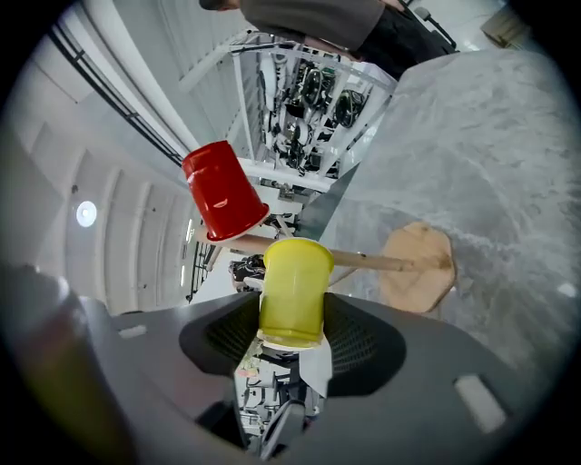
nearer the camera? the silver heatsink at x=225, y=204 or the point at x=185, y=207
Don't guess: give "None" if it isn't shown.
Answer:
None
Could you estimate how far the point at x=226, y=111 is from the camera, in meters?
Answer:
2.446 meters
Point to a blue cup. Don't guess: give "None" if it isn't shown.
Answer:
None
farther from camera: the point at x=211, y=161 than the point at x=337, y=290? True or false?
Answer:
false
